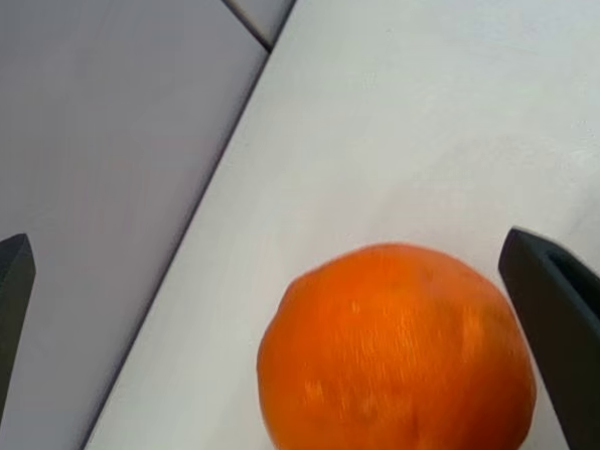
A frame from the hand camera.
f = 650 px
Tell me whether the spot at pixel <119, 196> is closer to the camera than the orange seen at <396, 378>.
no

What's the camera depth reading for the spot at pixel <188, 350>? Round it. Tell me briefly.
Maybe 25 cm.

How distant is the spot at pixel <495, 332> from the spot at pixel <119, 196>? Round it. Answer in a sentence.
I'd say 13 cm.

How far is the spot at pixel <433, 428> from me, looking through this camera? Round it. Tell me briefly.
Approximately 15 cm.

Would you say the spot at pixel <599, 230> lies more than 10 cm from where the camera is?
yes

